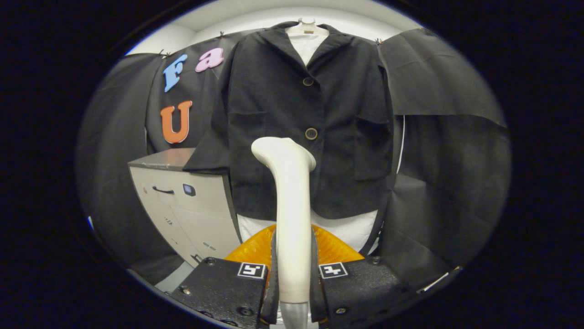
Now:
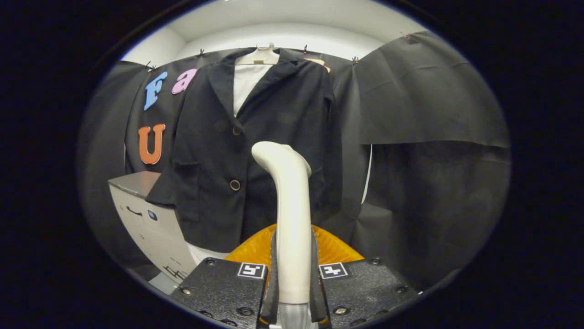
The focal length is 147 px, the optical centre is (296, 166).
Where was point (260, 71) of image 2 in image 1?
[316, 38]
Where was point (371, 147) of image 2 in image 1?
[403, 118]
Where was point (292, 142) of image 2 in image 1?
[360, 99]
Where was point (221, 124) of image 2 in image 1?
[288, 76]
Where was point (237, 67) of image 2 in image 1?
[290, 34]
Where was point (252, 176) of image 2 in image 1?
[330, 124]
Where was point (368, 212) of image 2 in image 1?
[402, 183]
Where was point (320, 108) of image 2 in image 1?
[378, 73]
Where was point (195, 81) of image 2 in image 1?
[242, 44]
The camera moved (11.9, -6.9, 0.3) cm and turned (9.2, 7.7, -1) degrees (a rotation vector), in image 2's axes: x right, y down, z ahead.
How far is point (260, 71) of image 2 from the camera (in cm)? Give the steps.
Match in image 1: (316, 38)
Lens distortion: too large to triangulate
Estimated depth ≈ 30.4 cm
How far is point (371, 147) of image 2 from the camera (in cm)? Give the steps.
Match in image 1: (403, 118)
Lens distortion: too large to triangulate
Estimated depth ≈ 80.3 cm
